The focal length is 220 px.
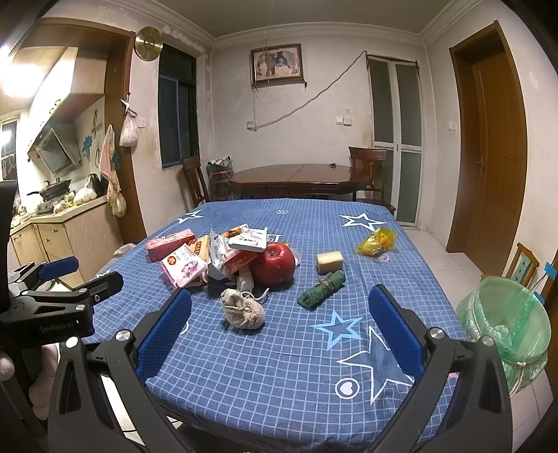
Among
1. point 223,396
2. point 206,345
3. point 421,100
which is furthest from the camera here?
point 421,100

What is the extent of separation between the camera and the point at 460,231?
61.85 inches

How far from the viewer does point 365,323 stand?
0.883ft

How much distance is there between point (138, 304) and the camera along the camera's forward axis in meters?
0.313

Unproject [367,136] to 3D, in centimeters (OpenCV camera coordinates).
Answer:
(91.8, -101.2, 201.7)

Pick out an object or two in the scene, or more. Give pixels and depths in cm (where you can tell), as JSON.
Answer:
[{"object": "bin", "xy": [505, 324]}, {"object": "sock", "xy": [242, 308], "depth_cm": 26.7}]

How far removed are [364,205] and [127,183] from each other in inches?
60.57

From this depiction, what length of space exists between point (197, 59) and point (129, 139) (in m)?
1.662

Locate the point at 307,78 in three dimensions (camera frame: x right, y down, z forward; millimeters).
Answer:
(276, -1651, 1884)

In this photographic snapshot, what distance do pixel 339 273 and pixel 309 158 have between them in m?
2.076

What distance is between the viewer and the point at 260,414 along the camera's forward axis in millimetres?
159

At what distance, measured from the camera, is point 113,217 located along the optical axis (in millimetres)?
1341

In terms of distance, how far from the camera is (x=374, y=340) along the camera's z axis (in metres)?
0.237

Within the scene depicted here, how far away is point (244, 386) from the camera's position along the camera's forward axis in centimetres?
19.3

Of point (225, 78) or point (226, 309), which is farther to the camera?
point (225, 78)

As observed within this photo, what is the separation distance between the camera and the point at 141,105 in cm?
118.4

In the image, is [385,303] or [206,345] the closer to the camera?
[385,303]

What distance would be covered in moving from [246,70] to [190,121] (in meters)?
0.895
